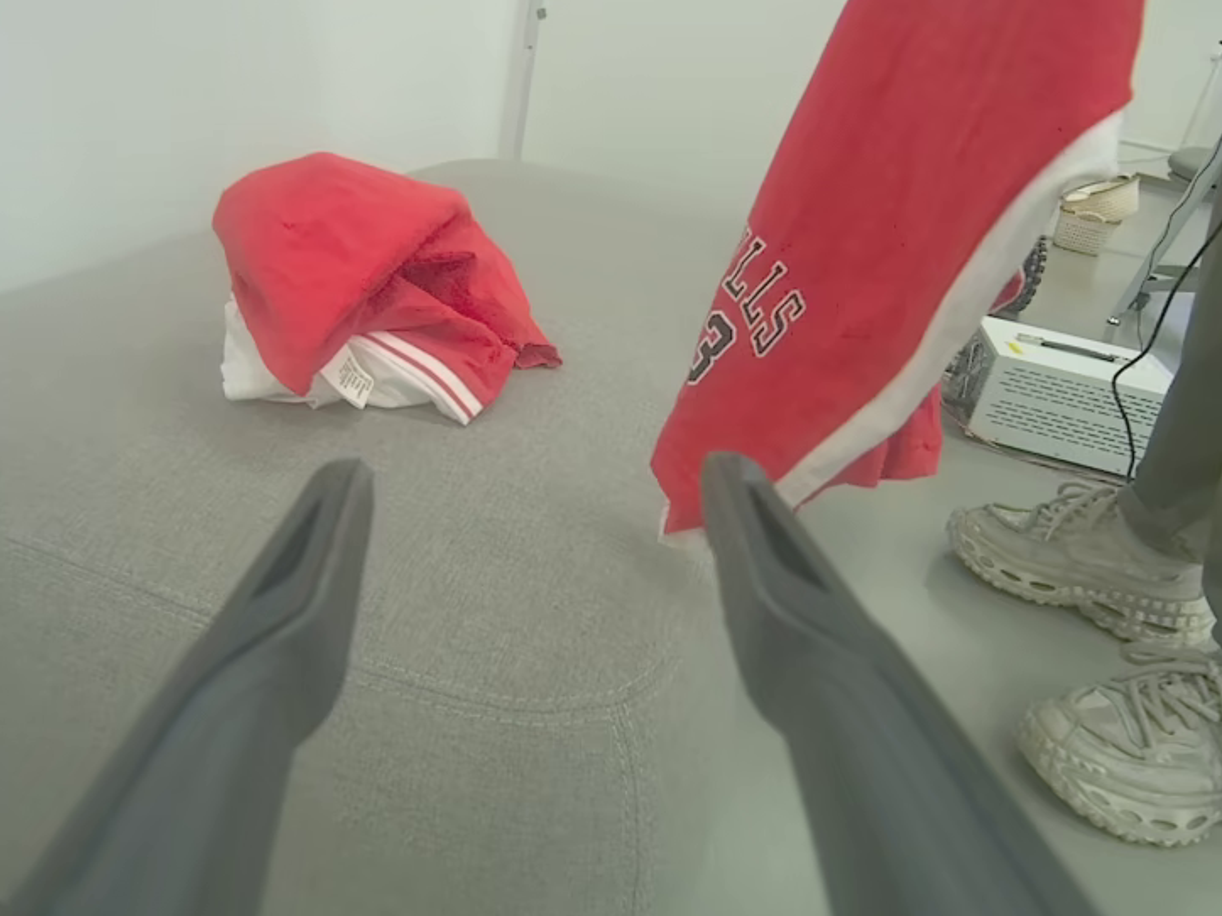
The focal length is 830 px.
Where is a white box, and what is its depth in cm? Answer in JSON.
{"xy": [1057, 392], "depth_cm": 131.3}
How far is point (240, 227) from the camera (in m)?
0.409
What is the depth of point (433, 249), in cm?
46.7
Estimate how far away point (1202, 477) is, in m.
0.806
